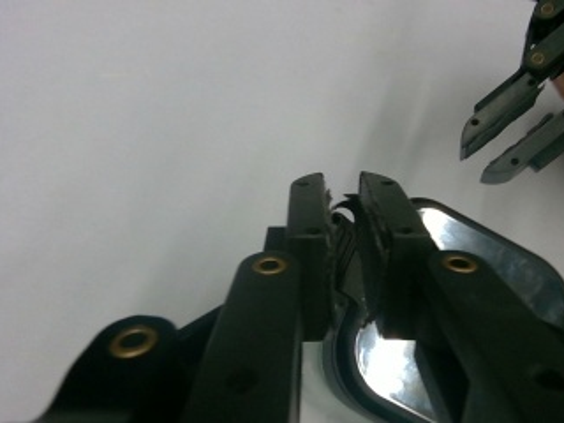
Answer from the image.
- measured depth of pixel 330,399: 182 mm
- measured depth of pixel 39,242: 193 mm
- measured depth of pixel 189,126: 234 mm
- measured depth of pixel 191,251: 202 mm
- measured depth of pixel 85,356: 59 mm
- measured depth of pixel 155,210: 208 mm
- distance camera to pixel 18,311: 179 mm
